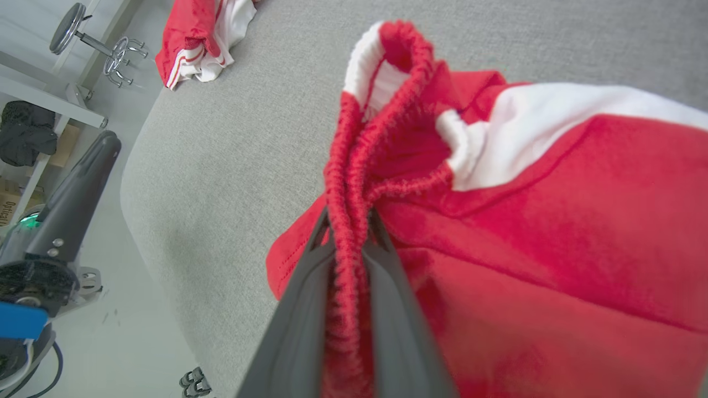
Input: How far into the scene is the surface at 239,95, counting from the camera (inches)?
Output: approx. 11.3 inches
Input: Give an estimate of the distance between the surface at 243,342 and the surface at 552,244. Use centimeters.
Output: approx. 21.9 centimeters
